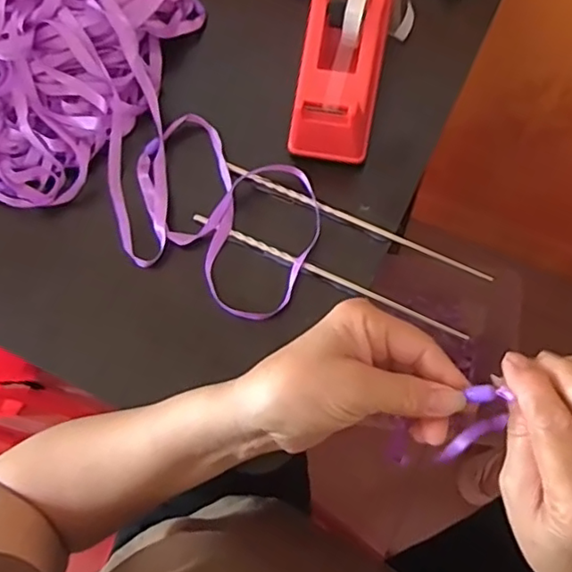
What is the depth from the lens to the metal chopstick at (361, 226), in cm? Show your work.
Edge pixels: (227, 167), (493, 281)
Physical size parallel to the image plane ≈ 22.0 cm
Size in the image = √((493 − 227)² + (281 − 167)²) = 289 px
Focal length ≈ 610 px
Depth = focal length × physical size ÷ size in the image = 610 × 22.0 ÷ 289 = 46.4 cm
